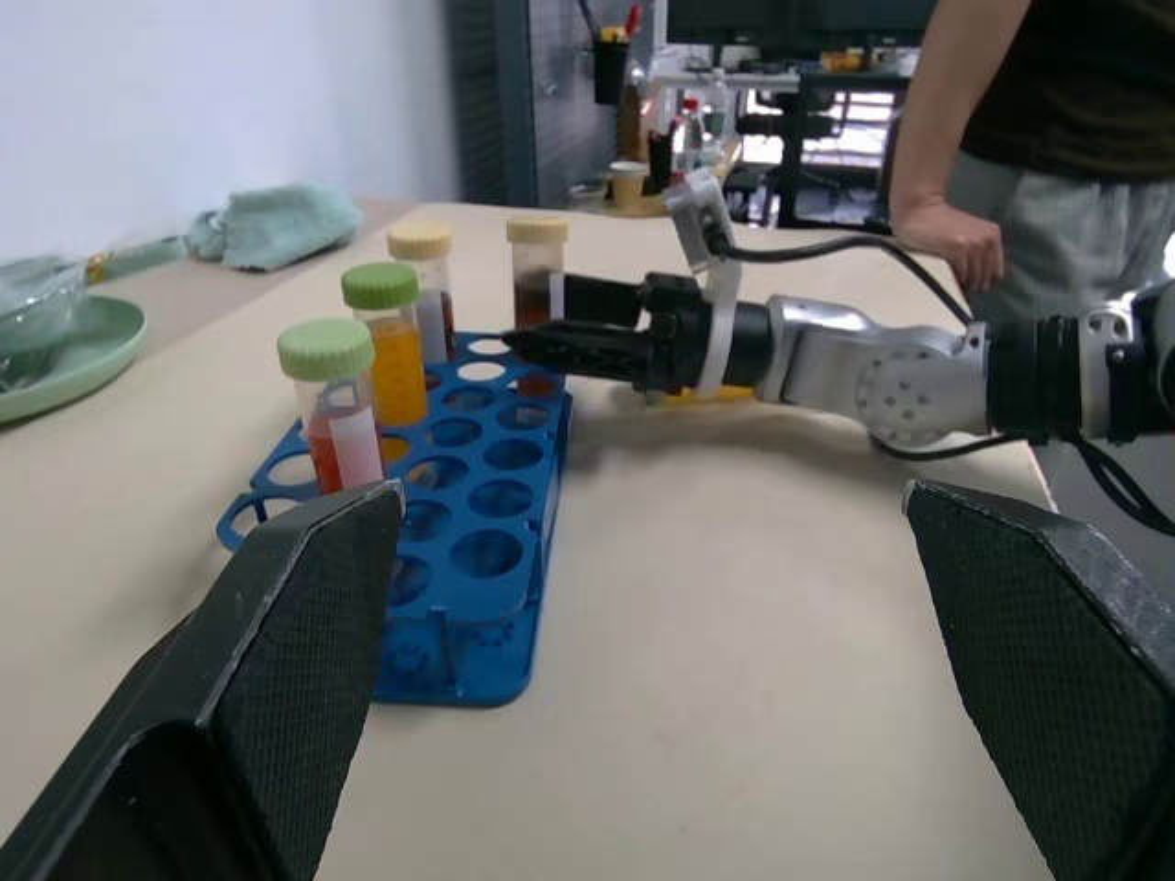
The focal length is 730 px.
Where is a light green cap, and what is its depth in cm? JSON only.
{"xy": [320, 349], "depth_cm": 26.0}
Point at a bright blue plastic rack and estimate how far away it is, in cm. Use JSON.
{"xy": [480, 472], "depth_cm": 32.1}
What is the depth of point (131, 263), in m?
0.539
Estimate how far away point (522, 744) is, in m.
0.265
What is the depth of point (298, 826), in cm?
6.8
